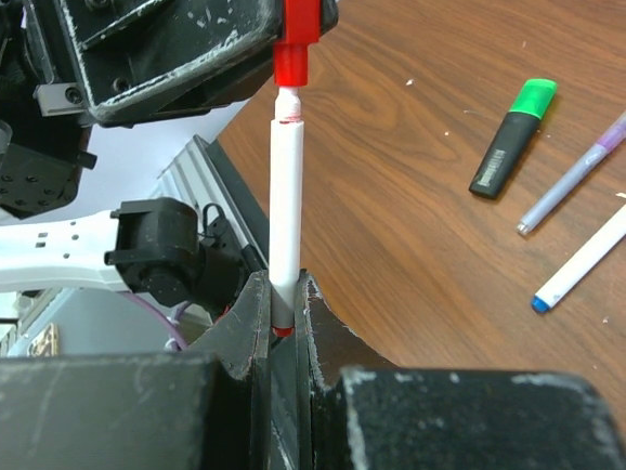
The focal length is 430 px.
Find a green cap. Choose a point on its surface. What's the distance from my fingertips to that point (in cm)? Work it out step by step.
Where the fingertips would meet: pixel (284, 282), depth ~ 14.9 cm
Green cap: pixel (537, 91), depth ~ 33.8 cm
Forward = object depth - fingertip depth = 33.8 - 14.9 = 18.9 cm
Right of the fingertips ~ 20.2 cm
Down from the fingertips ~ -13.0 cm
Total distance = sqrt(forward**2 + right**2 + down**2) = sqrt(18.9**2 + 20.2**2 + (-13.0)**2) = 30.6 cm
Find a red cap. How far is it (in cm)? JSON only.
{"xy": [292, 73], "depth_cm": 10.7}
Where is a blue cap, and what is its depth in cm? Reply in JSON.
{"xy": [540, 305], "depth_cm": 28.7}
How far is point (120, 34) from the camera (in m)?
0.133
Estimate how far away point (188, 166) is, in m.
0.660
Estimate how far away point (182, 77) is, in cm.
12.0
